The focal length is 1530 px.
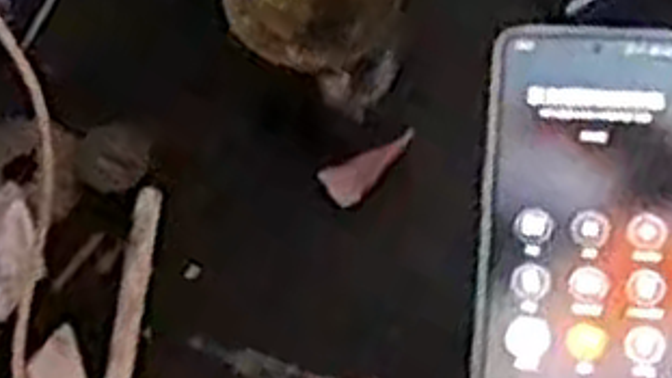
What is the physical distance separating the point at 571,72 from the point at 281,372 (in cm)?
15.8

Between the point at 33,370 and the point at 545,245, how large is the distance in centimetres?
20.1

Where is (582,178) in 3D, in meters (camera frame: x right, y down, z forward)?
(0.088, -0.004, 0.543)

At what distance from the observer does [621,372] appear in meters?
0.514

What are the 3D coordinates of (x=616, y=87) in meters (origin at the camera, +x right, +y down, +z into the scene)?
(0.103, -0.038, 0.562)

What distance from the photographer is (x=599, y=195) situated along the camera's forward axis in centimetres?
54.0

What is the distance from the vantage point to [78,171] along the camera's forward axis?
0.623 meters

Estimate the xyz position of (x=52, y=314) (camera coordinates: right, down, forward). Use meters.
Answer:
(-0.109, 0.049, 0.600)

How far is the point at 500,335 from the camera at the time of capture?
524 mm

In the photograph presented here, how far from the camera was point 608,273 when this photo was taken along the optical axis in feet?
1.734

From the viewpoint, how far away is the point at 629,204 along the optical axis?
0.539 meters

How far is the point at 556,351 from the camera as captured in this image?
519 mm

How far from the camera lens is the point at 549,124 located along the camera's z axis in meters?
0.551

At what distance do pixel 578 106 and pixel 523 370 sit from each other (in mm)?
103

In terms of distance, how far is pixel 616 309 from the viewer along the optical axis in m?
0.524
